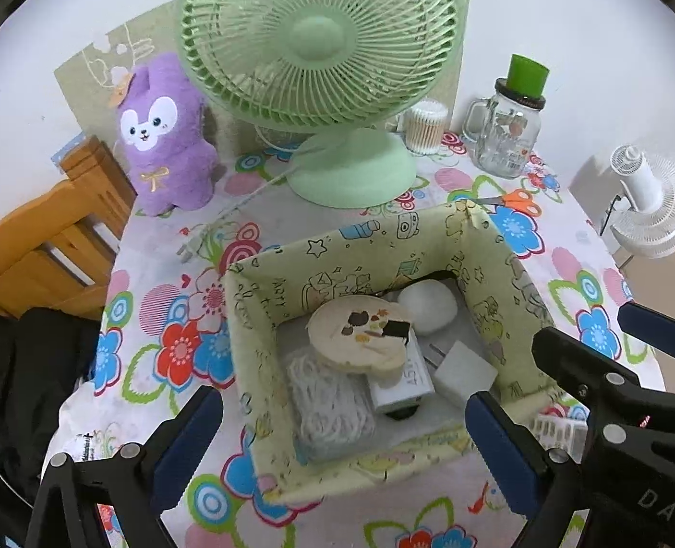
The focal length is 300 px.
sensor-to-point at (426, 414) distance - 21.2 cm.
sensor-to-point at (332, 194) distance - 35.1 cm.
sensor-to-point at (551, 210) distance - 34.3 cm.
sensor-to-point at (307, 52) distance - 15.8 cm.
